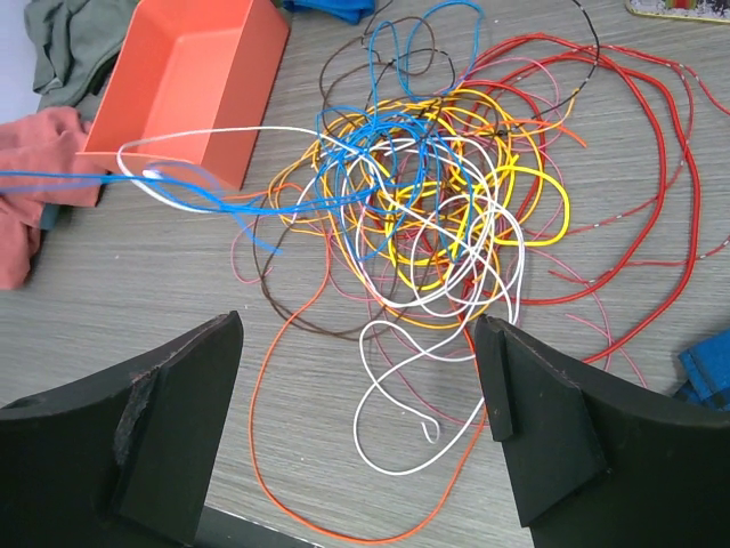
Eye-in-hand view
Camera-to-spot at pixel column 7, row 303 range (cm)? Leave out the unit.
57

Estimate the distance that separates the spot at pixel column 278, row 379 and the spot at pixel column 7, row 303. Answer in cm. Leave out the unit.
44

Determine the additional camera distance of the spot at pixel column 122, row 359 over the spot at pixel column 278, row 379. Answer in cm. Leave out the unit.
8

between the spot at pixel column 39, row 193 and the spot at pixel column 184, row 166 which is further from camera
spot at pixel column 39, row 193

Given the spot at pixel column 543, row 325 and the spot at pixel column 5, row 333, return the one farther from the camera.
spot at pixel column 5, row 333

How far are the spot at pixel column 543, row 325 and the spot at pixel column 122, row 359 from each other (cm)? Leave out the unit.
41

